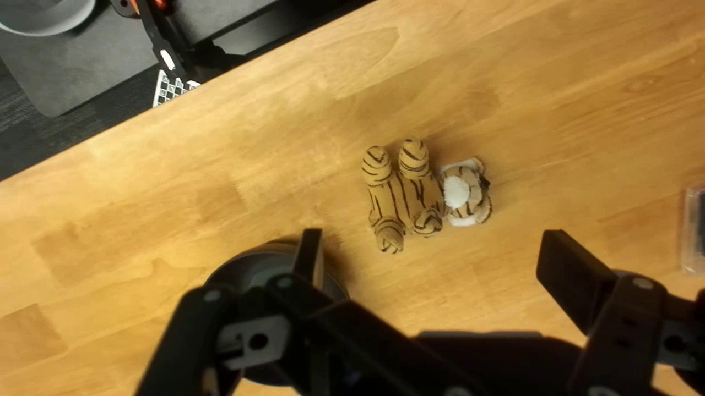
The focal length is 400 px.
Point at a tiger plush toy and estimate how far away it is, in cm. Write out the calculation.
Location: (417, 197)
Endpoints: (371, 204), (482, 165)
Size in pixels = sqrt((482 - 371)^2 + (204 - 165)^2) = 118 px
Physical size: about 11.9 cm
Depth = focal length * physical size / size in pixels = 400 * 11.9 / 118 = 40.3 cm
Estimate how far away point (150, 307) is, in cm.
52.8
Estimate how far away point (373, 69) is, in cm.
41.7
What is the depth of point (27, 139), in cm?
133.1
